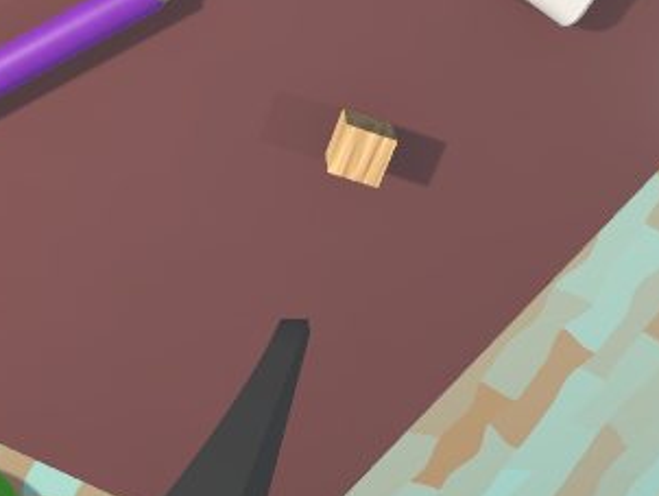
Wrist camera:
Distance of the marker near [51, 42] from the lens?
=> 35.7 cm
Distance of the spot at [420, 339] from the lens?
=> 46.5 cm
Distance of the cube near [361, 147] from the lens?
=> 37.7 cm
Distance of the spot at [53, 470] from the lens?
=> 49.2 cm
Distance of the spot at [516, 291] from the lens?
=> 45.3 cm
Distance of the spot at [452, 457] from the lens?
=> 50.9 cm
